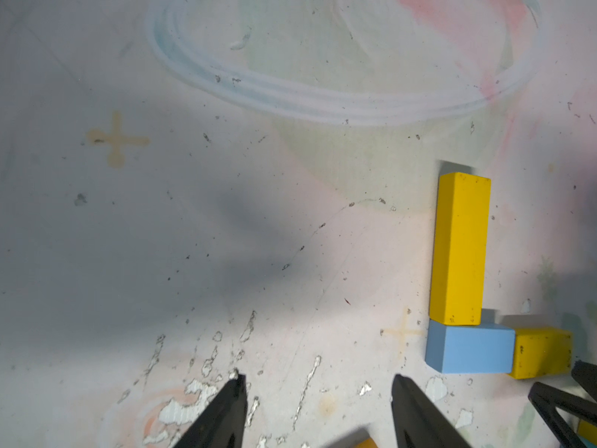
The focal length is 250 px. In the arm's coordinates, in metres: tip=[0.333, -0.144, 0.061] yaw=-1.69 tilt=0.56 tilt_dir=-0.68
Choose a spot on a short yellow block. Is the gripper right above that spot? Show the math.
Short yellow block: pixel (542, 353)
Spot straight below the gripper: (292, 333)
Error right in the picture ≈ 0.179 m
Error up in the picture ≈ -0.028 m
Picture right, in the arm's axes = (cos(yaw), sin(yaw)) = (cos(-1.69), sin(-1.69)) = (-0.119, -0.993)
Picture up, in the arm's axes = (-sin(yaw), cos(yaw)) = (0.993, -0.119)
Move = error right · picture right + error up · picture up = 0.179 · (-0.119, -0.993) + (-0.028) · (0.993, -0.119) = (-0.049, -0.174) m
Target = tip + move = (0.333, -0.144) + (-0.049, -0.174) = (0.284, -0.318) m
Distance to move = √((-0.049)² + (-0.174)²) = 0.181 m
Lined up (within 0.02 m)? 0.181 ≥ 0.02, so no
